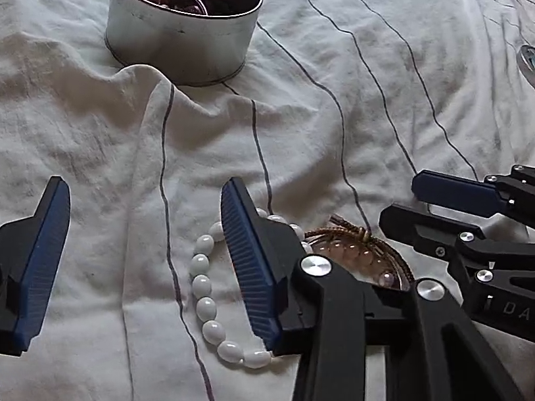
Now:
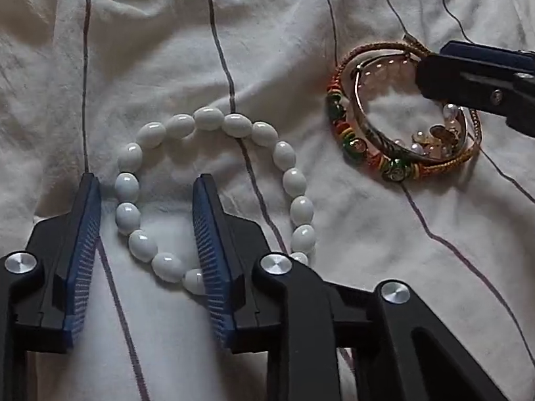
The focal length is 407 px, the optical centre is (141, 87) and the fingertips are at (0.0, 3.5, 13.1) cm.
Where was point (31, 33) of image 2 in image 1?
[120, 117]
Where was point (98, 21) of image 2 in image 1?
[176, 112]
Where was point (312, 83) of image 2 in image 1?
[325, 176]
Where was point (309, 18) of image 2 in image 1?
[326, 127]
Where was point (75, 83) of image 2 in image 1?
[156, 157]
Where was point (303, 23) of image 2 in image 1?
[321, 131]
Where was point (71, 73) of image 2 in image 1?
[155, 151]
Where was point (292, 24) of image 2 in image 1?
[312, 132]
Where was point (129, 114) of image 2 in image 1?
[192, 183]
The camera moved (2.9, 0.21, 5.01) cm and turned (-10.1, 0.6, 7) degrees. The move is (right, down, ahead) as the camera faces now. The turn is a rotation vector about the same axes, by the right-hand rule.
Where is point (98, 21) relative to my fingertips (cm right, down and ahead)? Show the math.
In image 1: (176, 112)
Lens distortion: small
With the camera's turn undone = (176, 112) rotated by (10.1, -0.6, -7) degrees = (170, 36)
Parallax in x = 170 - 98 = 72 px
Pixels from centre = 170 - 141 = 29 px
Depth = (focal length × move right - pixels from centre × move ahead) / parallax = (407 × 2.9 - 29 × 5.01) / 72 = (1180.3 - 145.29) / 72 = 1035.01 / 72 = 14.4 cm
Right of the camera = (x - centre x) × depth / focal length = (98 - 141) × 14.4 / 407 = -1.5 cm
Down from the camera = (y - centre y) × depth / focal length = (21 - 87) × 14.4 / 407 = -2.3 cm
Offset = (right, down, depth) - fingertips = (-1.5, -2.3, 14.4) - (0.0, 3.5, 13.1) = (-1.5, -5.8, 1.3) cm
Would closing now pinch that exact spot? no
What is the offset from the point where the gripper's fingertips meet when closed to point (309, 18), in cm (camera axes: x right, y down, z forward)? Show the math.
In image 1: (326, 127)
Lens distortion: too large to triangulate
Depth ≈ 15.1 cm
Right of the camera ≈ 6.7 cm
Down from the camera ≈ -2.8 cm
Offset = (right, down, depth) - fingertips = (6.7, -2.8, 15.1) - (0.0, 3.5, 13.1) = (6.7, -6.3, 2.0) cm
Would closing now pinch that exact spot? no
